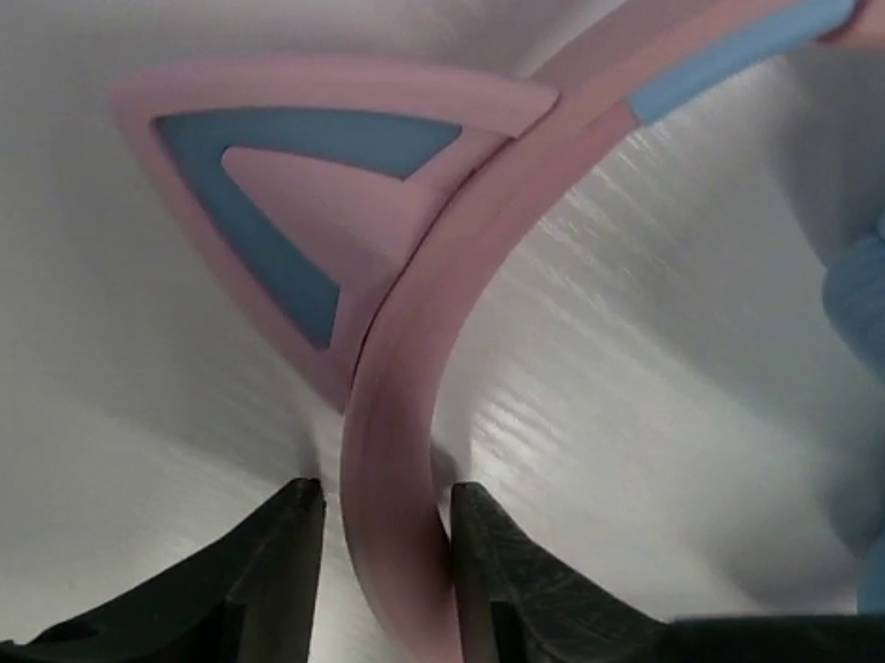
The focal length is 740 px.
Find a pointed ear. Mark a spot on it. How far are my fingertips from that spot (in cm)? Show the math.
Where the fingertips would meet: at (381, 493), depth: about 14.9 cm
Pointed ear: at (306, 170), depth: about 9.4 cm
Ahead = object depth - fingertip depth = 9.4 - 14.9 = -5.5 cm
Right of the fingertips: about -0.7 cm
Down from the fingertips: about -4.7 cm
Straight-line distance = sqrt(ahead^2 + right^2 + down^2) = sqrt((-5.5)^2 + (-0.7)^2 + (-4.7)^2) = 7.3 cm
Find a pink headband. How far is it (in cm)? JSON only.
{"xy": [408, 246], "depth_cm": 9.9}
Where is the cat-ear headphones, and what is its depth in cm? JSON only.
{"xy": [353, 193], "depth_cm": 9.5}
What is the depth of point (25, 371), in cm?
13.5
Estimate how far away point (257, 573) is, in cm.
9.9
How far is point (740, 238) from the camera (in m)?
0.128
